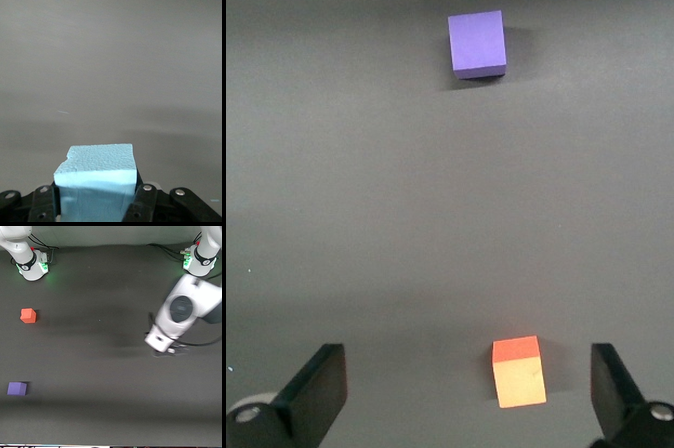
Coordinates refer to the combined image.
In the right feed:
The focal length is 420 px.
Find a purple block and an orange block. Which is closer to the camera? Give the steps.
Purple block: pixel (477, 44), depth ≈ 48.2 cm
Orange block: pixel (518, 372), depth ≈ 53.4 cm
Compare the depths: 48.2 < 53.4
Closer to the camera: purple block
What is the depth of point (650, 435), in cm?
9.6
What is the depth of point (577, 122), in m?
0.541
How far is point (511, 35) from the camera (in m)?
0.527
